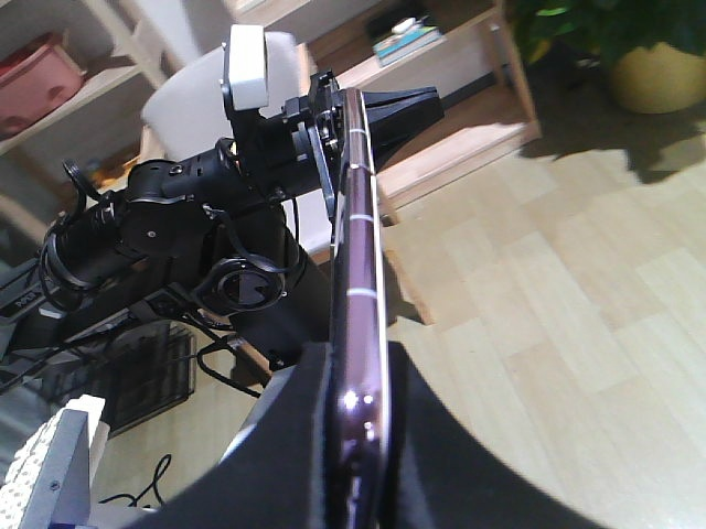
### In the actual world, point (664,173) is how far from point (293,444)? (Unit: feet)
Around 5.4 feet.

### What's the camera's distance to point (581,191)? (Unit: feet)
It's about 5.1 feet away.

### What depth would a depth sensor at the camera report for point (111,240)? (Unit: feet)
About 1.4 feet.

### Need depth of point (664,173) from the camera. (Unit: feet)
The depth is 4.9 feet.

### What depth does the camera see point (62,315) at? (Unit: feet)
1.6 feet or so.

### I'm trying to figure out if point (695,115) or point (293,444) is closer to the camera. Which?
Point (293,444) is closest.

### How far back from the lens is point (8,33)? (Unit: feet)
4.9 feet, roughly.

